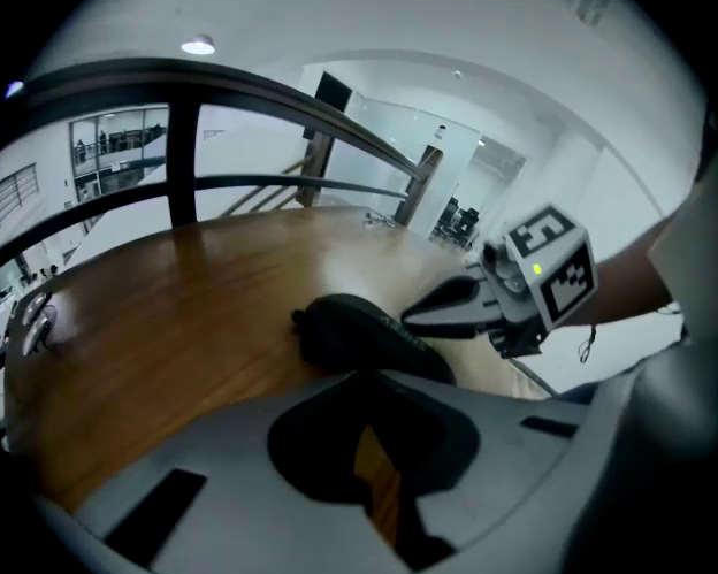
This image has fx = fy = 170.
In this picture, how far from the camera is the point at (353,184), in centimeters? Roughly is fine. Number only.
Answer: 70
Let me know the depth of the point at (292,243). (in centimeters) Roughly is fine. Number only.
Answer: 29
Please tell me the depth of the point at (407,209) as seen from the camera. (in centimeters) Roughly is fine. Number only.
Answer: 146
From this vantage point, how far off is the point at (215,246), in centimeters? Roughly is fine. Number only.
Answer: 21
Who's farther from the camera here, the point at (414,198) or the point at (226,311)?
Answer: point at (414,198)
Tell me if the point at (374,203) is nearer to the camera than 160 cm. Yes or no?
Answer: No
